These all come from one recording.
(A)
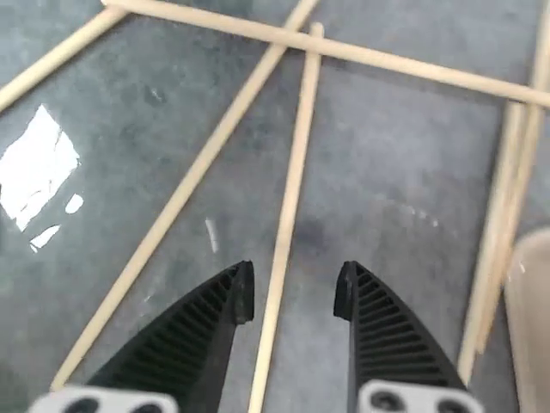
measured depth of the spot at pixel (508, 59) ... 0.17 meters
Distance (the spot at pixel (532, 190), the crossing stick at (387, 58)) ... 0.09 meters
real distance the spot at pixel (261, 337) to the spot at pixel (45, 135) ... 0.12 meters
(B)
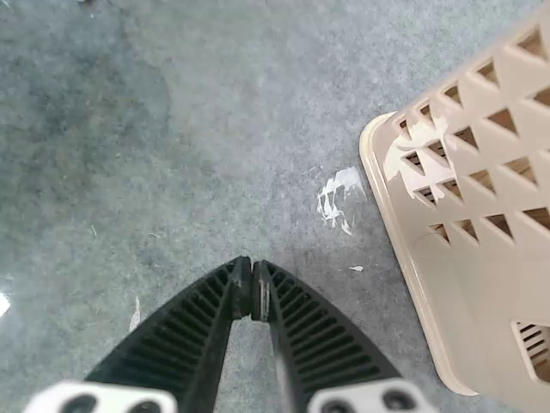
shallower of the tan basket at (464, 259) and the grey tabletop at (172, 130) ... The tan basket
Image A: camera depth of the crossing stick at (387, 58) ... 0.16 meters
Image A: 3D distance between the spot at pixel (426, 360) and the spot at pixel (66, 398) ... 0.07 meters
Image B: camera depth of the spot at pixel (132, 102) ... 0.17 meters
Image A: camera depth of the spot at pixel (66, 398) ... 0.07 meters
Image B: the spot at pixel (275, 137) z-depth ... 0.19 meters
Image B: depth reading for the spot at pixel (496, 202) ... 0.13 meters
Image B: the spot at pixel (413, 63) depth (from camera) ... 0.22 meters
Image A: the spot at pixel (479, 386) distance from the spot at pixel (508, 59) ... 0.15 meters
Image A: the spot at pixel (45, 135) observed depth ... 0.16 meters
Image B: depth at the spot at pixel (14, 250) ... 0.15 meters
